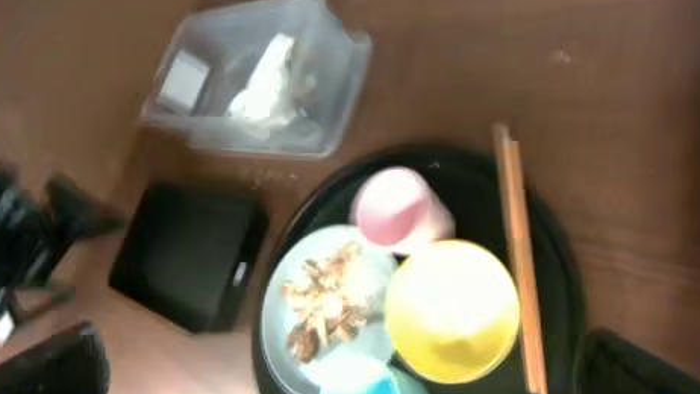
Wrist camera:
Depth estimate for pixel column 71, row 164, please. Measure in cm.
Around 85.4 cm.
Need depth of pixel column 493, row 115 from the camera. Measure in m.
Approximately 0.529 m.
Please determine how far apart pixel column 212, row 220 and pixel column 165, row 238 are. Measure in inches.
Around 3.7 in.
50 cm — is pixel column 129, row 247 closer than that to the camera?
no
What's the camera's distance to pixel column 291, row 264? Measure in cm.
The camera is 59.7 cm from pixel column 291, row 264.
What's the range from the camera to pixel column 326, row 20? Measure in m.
0.617 m or so.
